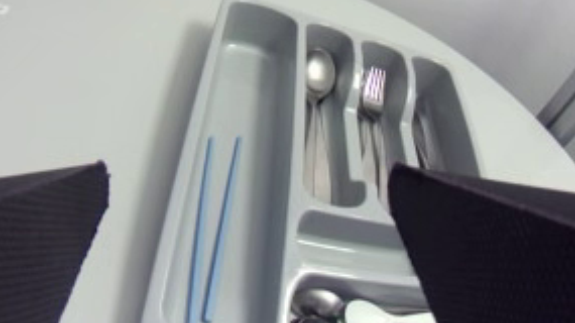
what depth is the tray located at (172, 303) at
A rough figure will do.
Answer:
30 cm
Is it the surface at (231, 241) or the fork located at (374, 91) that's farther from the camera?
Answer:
the fork located at (374, 91)
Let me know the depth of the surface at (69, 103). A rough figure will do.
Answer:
37 cm
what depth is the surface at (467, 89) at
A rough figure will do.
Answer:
62 cm
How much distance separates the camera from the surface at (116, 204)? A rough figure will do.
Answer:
33 cm
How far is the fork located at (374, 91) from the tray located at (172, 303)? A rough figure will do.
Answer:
32 cm
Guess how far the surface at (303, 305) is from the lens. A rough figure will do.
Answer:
32 cm
